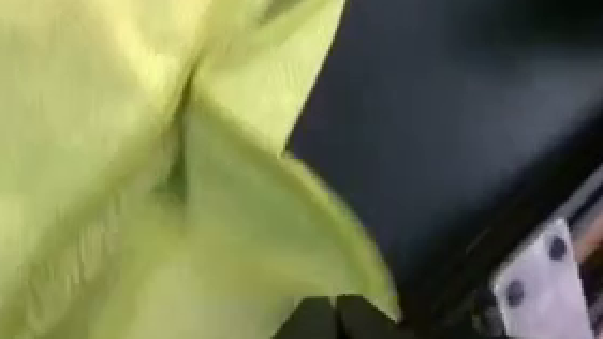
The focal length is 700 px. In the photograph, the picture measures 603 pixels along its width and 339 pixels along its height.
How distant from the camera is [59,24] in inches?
5.56

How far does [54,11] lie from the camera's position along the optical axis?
140 mm

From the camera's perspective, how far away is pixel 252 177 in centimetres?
18.2

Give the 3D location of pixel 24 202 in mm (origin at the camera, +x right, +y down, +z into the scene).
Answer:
(-58, 7, 141)

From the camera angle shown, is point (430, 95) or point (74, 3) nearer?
point (74, 3)

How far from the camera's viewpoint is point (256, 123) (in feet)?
0.624

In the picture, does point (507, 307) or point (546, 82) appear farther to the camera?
point (546, 82)

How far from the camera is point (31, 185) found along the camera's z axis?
14.2cm

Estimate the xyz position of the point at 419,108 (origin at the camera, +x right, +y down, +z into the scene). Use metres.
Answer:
(0.045, -0.023, 0.272)

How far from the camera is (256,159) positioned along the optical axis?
0.180m

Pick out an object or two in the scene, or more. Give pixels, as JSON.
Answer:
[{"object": "lime green towel", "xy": [312, 234]}]

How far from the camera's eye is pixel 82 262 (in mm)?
165

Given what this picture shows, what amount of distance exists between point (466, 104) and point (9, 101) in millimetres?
199

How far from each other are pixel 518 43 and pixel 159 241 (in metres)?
0.201

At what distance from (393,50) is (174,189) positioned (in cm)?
11.5

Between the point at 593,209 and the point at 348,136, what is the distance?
15.1 cm

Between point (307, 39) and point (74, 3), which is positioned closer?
point (74, 3)

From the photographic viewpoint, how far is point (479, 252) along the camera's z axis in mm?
289
